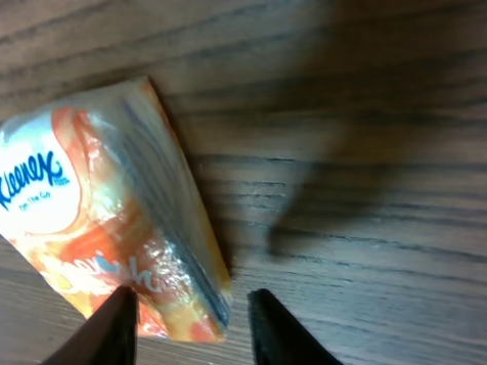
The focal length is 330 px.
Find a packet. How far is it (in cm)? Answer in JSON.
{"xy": [77, 182], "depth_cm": 7.1}
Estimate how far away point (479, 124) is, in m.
0.064
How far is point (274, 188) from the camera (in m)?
0.088
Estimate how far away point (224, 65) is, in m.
0.074
